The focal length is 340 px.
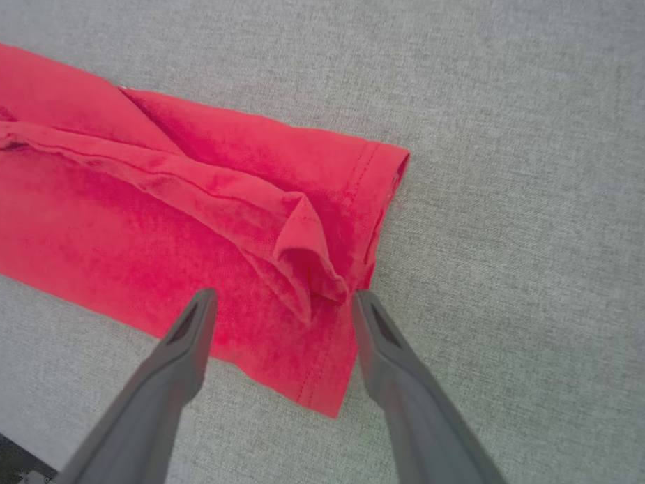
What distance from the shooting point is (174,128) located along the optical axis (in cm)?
16.0

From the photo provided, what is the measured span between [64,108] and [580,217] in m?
0.248

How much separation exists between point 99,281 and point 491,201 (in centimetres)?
19.2

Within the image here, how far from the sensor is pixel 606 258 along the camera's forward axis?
0.485ft

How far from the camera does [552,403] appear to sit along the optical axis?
0.140 meters

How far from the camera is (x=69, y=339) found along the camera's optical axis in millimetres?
168

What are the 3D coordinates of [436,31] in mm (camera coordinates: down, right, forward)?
(-103, 55, 174)

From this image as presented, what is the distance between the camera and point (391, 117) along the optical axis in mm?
166

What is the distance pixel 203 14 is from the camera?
0.191 m

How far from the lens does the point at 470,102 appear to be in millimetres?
165

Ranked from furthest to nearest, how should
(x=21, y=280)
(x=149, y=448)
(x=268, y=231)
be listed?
(x=21, y=280)
(x=268, y=231)
(x=149, y=448)

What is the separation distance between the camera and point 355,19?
0.180 metres

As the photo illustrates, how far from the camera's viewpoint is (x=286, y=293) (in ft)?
0.463

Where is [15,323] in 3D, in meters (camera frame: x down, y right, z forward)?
(0.047, -0.176, 0.175)

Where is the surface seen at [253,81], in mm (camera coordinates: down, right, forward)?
(-84, -36, 177)

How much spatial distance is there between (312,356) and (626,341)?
12.0 centimetres

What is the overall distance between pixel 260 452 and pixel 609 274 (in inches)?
6.33

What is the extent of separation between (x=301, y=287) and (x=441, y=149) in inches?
3.50

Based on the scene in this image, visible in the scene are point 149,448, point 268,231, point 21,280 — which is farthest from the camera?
point 21,280

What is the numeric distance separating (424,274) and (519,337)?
43 mm

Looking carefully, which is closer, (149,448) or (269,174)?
(149,448)

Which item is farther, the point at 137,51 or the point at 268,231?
the point at 137,51
